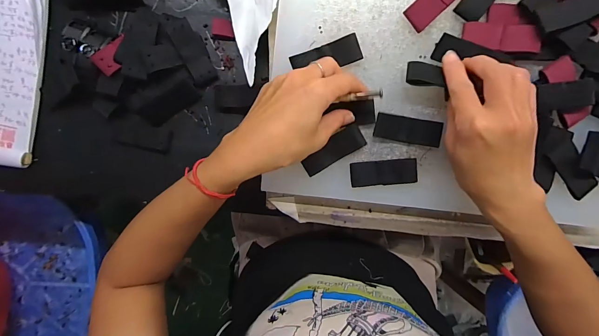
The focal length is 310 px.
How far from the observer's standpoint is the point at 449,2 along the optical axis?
0.292 metres

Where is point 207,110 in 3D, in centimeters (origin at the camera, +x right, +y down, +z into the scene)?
(-10.7, -6.6, 36.1)

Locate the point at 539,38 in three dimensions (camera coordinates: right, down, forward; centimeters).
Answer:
(21.7, -11.7, 28.3)

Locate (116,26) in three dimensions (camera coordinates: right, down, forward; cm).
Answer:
(-20.2, -15.7, 34.5)

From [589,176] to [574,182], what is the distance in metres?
0.013

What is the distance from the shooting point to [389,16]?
29.9 centimetres

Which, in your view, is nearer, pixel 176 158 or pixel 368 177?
pixel 368 177

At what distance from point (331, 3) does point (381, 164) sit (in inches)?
6.49

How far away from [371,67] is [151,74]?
232 mm

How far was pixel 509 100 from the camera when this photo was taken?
0.242 meters

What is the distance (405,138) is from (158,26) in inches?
11.24

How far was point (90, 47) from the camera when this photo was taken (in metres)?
0.330

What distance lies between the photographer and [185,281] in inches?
45.93

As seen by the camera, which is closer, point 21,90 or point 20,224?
point 21,90

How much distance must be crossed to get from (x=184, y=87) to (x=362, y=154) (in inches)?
8.28

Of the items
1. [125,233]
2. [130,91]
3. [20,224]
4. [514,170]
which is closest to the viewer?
[514,170]

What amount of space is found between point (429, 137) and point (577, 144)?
5.62 inches

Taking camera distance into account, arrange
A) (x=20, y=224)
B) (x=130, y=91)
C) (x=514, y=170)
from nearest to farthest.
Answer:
(x=514, y=170) < (x=130, y=91) < (x=20, y=224)

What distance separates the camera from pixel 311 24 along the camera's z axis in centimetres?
30.0

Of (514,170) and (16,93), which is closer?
(514,170)

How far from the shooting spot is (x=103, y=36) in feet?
1.108

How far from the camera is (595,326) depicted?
27.6 centimetres

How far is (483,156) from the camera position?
25.0cm
